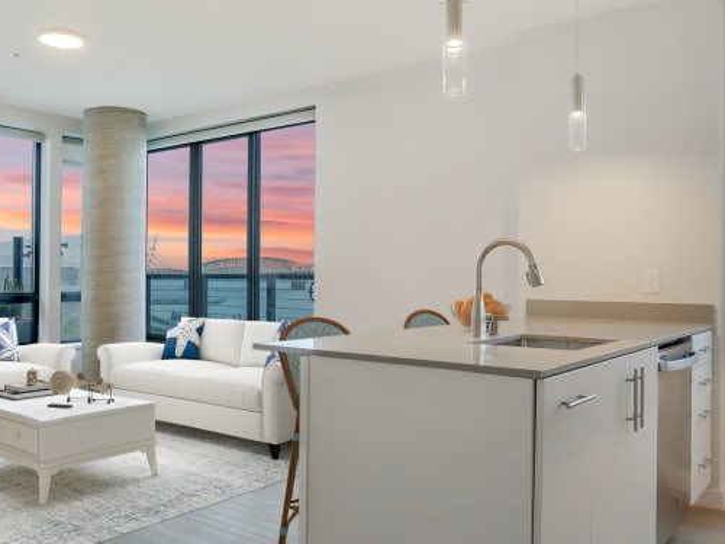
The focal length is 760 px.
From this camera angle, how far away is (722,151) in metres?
3.64

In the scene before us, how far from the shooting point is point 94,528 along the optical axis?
3.06m

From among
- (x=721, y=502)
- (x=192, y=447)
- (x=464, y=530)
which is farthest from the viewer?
(x=192, y=447)

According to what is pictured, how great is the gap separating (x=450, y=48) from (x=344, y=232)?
300 centimetres

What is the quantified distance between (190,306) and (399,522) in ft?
15.6

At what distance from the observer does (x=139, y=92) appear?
17.9 feet

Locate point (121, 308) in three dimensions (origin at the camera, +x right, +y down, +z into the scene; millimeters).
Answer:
(-1933, 290, 5957)

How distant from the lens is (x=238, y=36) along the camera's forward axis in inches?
167

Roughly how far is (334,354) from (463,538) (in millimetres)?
563

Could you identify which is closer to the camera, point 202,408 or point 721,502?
point 721,502

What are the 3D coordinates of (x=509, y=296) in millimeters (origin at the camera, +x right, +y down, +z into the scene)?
(852, 144, 4485)

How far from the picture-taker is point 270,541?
299 centimetres

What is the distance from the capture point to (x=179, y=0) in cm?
366

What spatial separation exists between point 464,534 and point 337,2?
2.71m

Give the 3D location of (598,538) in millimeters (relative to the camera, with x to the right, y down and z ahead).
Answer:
(636, 724, 2099)

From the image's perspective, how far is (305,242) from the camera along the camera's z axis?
5773 mm

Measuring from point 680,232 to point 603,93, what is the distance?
0.81 m

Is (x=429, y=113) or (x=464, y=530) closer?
(x=464, y=530)

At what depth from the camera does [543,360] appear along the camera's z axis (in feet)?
6.16

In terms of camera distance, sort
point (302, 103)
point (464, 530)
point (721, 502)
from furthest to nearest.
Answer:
point (302, 103)
point (721, 502)
point (464, 530)

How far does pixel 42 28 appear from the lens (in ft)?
13.1

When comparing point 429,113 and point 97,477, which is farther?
point 429,113

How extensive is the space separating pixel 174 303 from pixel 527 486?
5188 millimetres
